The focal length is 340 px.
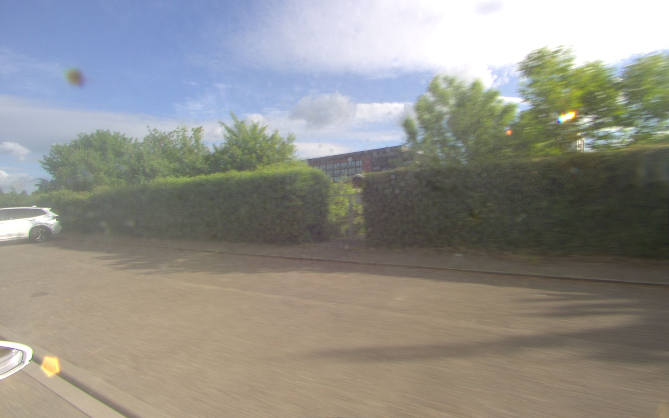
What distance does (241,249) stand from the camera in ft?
35.4

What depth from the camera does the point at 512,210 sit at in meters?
7.53

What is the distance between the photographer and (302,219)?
35.0ft

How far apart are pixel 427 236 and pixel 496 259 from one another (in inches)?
66.5

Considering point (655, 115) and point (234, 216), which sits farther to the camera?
point (234, 216)

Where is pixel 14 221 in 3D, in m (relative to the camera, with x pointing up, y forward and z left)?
(-0.25, 15.46, 14.50)

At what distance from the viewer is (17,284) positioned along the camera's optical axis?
24.5ft

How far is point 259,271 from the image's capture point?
24.8 ft

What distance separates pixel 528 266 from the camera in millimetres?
6681

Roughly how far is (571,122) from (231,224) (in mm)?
10100

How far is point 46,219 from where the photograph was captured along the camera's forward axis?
16.4 metres

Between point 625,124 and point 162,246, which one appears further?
point 162,246

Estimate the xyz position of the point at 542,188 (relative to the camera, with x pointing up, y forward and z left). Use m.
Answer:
(0.55, 7.20, -4.37)

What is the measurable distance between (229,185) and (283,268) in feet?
16.6

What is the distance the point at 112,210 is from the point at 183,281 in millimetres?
13282

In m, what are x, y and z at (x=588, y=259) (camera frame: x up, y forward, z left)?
(-0.84, 6.78, -5.02)

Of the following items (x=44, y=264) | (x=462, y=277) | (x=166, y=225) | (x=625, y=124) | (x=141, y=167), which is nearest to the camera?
(x=462, y=277)

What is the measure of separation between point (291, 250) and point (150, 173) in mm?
21464

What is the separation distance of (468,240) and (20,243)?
20.0 m

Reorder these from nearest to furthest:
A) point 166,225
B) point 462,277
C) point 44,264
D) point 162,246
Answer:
point 462,277 < point 44,264 < point 162,246 < point 166,225

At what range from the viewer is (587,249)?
691 cm

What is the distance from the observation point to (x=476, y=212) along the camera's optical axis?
815cm
